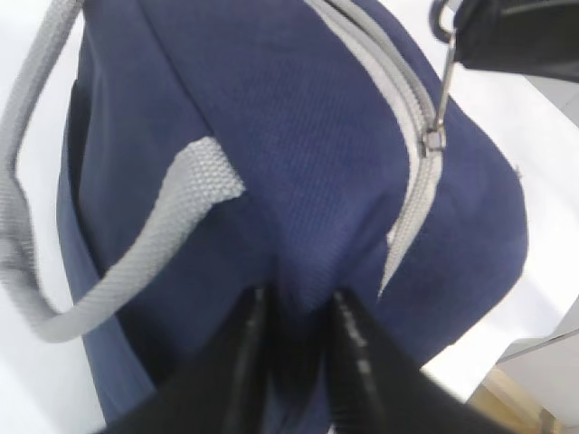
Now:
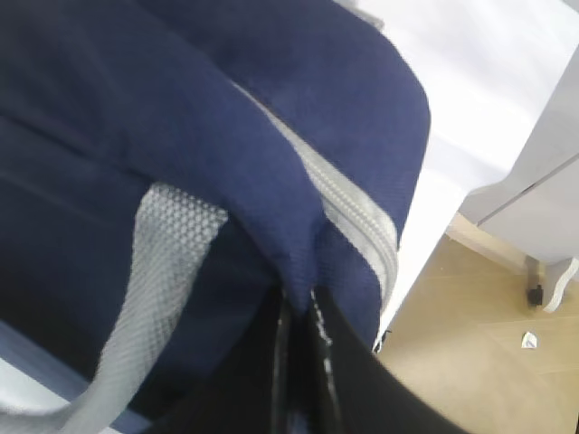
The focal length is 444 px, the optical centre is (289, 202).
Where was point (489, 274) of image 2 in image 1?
[503, 421]
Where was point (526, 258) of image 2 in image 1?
[542, 411]
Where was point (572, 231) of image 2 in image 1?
out of view
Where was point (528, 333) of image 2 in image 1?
out of view
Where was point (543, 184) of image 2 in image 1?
[574, 339]
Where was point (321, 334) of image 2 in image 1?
on the gripper
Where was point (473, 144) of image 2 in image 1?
[523, 291]
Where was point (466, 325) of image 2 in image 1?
out of view
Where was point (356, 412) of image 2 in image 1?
on the gripper
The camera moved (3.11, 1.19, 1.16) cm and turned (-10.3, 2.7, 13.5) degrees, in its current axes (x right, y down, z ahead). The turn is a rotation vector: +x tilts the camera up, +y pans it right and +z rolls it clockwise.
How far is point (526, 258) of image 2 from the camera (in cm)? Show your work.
In image 1: (542, 411)
Lens distortion: small
With the camera's turn undone = (542, 411) rotated by (10.3, -2.7, -13.5) degrees = (532, 261)
Shift in x = 532 - 526 = 6 px, too small to triangulate
Estimated depth ≈ 136.7 cm
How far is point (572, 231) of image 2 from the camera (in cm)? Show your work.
In image 1: out of view, so can't triangulate
Estimated depth ≈ 122.0 cm
